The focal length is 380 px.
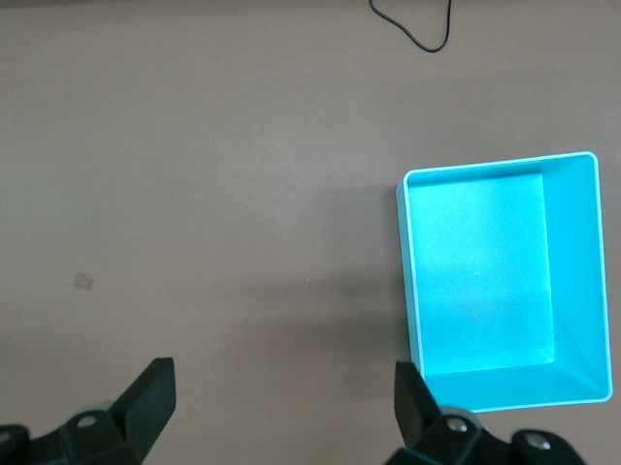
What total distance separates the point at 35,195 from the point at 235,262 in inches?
13.10

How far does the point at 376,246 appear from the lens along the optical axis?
57.3cm

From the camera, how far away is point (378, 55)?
560 mm

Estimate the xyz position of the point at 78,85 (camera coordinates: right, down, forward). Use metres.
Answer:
(-0.362, -0.229, 0.574)

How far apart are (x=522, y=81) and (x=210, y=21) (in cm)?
47.9

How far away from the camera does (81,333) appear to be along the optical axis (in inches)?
23.31

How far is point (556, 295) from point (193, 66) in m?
0.647

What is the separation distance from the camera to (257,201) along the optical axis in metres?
0.575

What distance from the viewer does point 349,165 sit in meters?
0.569

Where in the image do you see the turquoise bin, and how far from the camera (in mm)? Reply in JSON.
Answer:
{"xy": [485, 271], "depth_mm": 570}

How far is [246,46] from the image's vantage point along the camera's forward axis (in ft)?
1.852

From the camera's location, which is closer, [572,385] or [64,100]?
[572,385]

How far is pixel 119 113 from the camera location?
574mm

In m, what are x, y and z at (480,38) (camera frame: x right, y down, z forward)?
(0.251, -0.293, 0.555)

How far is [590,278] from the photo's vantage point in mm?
484

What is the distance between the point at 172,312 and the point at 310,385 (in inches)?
9.66

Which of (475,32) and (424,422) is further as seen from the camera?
(475,32)

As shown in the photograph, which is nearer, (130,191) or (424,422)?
(424,422)
